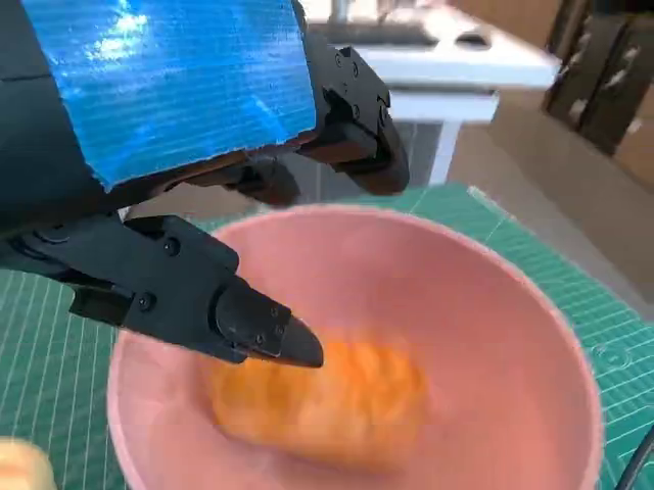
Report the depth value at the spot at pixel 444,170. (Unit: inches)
Roughly 53.0 inches
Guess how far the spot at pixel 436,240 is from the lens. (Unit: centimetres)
Roughly 23.7 centimetres
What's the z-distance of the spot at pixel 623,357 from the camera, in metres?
Roughly 0.286 metres
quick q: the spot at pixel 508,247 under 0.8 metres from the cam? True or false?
True
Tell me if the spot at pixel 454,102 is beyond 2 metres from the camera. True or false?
False
